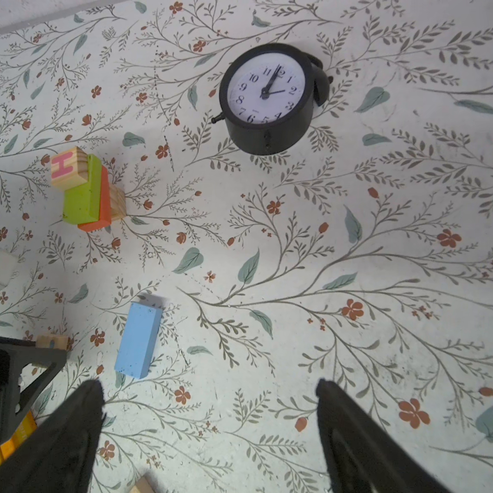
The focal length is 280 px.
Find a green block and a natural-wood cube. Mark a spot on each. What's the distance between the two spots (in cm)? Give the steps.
Green block: at (82, 197), depth ≈ 25.7 cm
Natural-wood cube: at (69, 163), depth ≈ 25.1 cm
Gap in the image plane ≈ 3.0 cm
Depth gap = 25.7 - 25.1 = 0.6 cm
Distance = sqrt(gap in the image plane^2 + depth gap^2) = sqrt(3.0^2 + 0.6^2) = 3.1 cm
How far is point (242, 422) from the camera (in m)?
0.231
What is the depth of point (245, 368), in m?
0.240
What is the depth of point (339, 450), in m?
0.080
